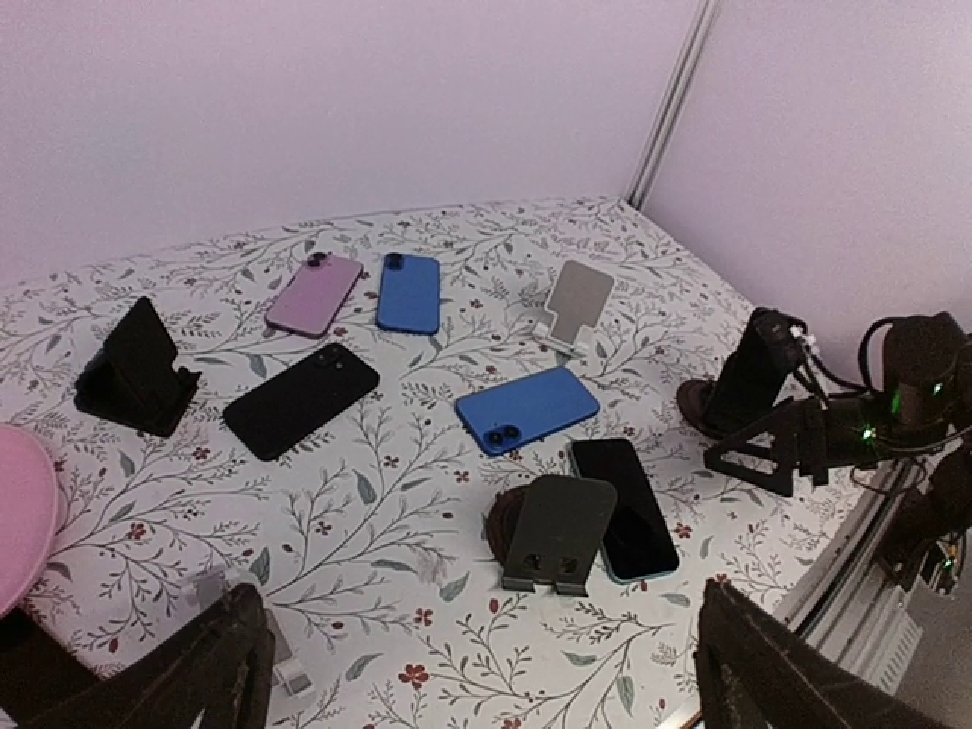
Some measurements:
Are my finger tips less than 40 centimetres off from the dark phone stand located at (552, 527)? Yes.
If I'm looking through this camera, how far away is the black phone located at (278, 413)? Measure in centimeters. Just the number. 43.7
Tell me which way, left or right, the TCP should go for the black phone located at (278, 413). left
